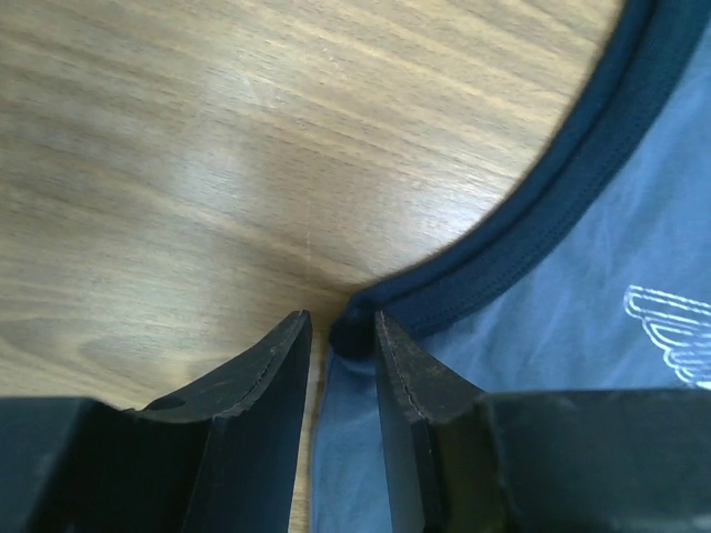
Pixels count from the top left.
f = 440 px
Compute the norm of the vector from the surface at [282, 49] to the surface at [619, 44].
114 mm
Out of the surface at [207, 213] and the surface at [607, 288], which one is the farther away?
the surface at [607, 288]
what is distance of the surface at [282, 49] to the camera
133 mm
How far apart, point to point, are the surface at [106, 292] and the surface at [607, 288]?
183 mm
